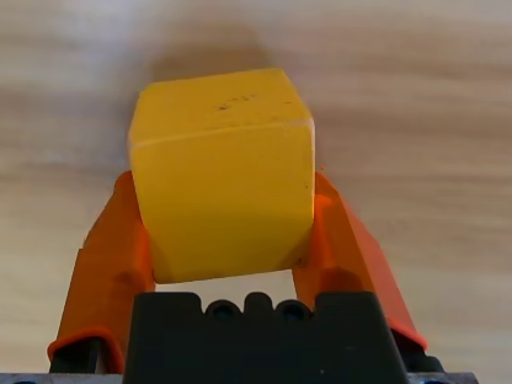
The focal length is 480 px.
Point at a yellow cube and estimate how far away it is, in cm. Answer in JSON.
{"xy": [223, 143], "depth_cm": 11.0}
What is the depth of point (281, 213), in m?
0.119
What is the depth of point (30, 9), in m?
0.140
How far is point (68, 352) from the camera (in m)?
0.089
